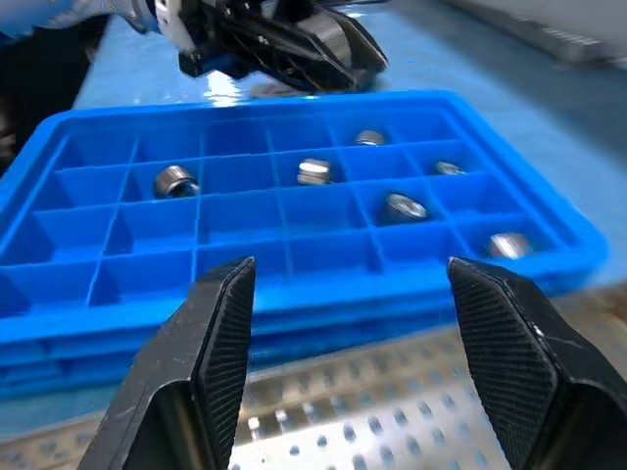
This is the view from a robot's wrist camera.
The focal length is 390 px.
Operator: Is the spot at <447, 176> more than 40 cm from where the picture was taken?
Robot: nope
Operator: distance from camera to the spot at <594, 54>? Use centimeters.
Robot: 57.6 cm
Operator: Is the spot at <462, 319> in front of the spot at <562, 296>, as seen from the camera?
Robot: yep
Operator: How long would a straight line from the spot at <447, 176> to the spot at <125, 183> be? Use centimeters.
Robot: 23.5 cm
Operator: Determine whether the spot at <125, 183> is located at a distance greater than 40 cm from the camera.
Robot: nope
